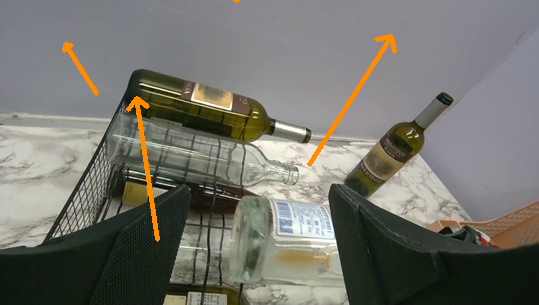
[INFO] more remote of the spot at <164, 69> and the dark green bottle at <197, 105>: spot at <164, 69>
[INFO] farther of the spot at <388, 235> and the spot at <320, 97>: spot at <320, 97>
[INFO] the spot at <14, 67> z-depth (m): 0.42
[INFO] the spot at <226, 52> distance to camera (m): 0.51
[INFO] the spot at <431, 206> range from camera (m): 0.77
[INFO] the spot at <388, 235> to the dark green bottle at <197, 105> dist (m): 0.36
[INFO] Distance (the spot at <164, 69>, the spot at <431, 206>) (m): 0.76
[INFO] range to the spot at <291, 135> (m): 0.47
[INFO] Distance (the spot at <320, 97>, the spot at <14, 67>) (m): 0.57
